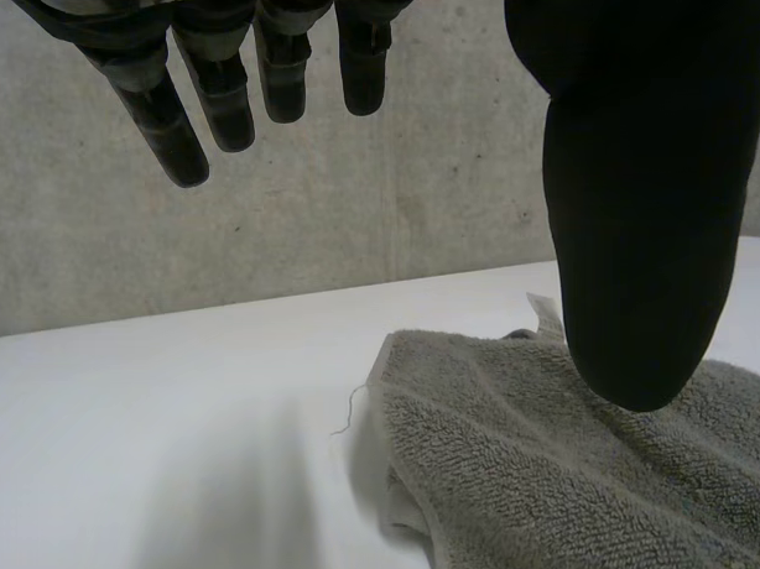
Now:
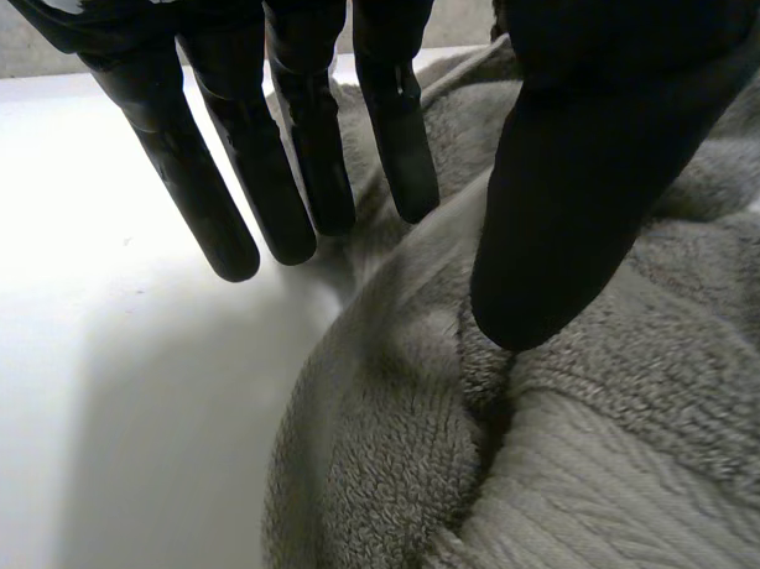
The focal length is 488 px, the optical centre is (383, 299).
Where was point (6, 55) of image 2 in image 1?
[233, 285]
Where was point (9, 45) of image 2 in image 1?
[237, 277]
